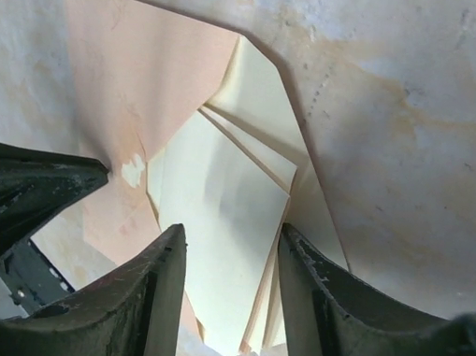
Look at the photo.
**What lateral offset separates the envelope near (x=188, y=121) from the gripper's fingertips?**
18 millimetres left.

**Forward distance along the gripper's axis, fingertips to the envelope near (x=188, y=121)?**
42 millimetres.

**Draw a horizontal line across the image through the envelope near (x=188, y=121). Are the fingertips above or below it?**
Below.

